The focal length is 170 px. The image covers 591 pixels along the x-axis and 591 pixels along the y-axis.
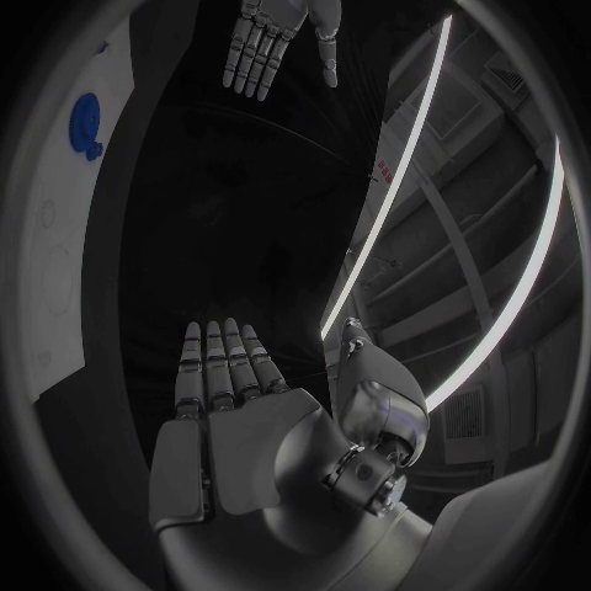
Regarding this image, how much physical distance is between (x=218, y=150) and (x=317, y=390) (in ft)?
5.43

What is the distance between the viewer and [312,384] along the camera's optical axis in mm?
1477

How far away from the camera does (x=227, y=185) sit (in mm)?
641

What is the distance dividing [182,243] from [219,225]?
17.7 cm

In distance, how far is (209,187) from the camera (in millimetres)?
607

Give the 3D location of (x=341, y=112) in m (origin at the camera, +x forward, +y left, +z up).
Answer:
(0.752, -0.308, 0.895)

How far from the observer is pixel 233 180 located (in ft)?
2.11

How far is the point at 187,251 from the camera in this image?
63.8cm

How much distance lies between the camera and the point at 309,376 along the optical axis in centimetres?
146.6

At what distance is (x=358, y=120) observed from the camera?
2.674ft

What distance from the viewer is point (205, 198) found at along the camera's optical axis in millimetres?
613

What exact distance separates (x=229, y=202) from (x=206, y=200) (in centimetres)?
10.6

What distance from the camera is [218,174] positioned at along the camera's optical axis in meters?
0.60

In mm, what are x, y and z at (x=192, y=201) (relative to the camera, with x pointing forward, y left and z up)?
(588, 417, 319)

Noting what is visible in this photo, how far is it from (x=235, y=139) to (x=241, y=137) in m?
0.03

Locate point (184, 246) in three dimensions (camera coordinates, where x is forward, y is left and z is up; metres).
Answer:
(0.625, 0.467, 0.170)
